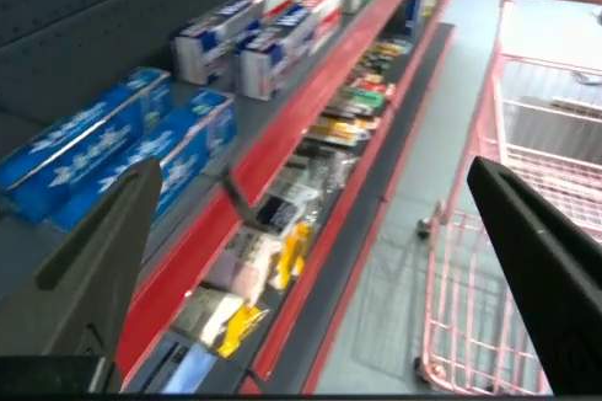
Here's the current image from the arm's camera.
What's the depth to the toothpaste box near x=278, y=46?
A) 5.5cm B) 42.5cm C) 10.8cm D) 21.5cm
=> B) 42.5cm
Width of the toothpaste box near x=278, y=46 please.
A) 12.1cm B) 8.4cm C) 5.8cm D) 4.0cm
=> C) 5.8cm
